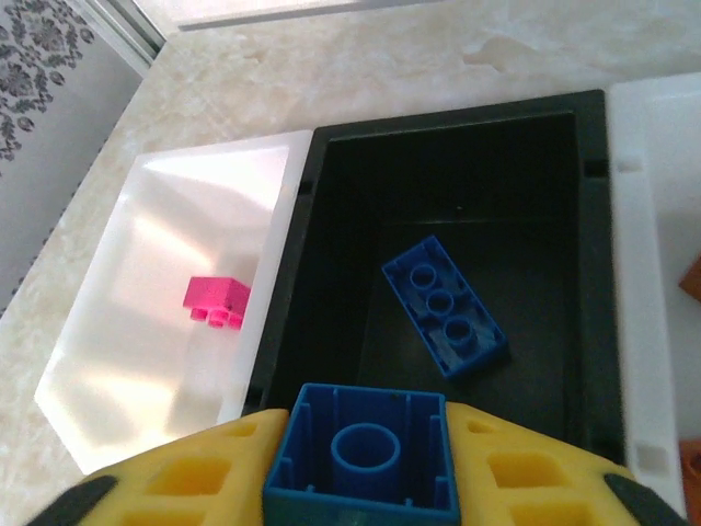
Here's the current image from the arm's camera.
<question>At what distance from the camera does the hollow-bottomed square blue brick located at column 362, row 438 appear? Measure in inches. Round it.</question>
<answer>About 4 inches.</answer>
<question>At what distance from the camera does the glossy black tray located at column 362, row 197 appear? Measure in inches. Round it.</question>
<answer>About 9 inches.</answer>
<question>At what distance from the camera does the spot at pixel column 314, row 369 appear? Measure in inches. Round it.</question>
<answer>About 7 inches.</answer>
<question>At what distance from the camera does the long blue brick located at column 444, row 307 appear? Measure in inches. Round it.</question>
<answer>About 8 inches.</answer>
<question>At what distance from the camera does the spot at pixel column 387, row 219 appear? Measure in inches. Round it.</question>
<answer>About 10 inches.</answer>
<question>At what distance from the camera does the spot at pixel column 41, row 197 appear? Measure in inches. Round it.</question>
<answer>About 18 inches.</answer>
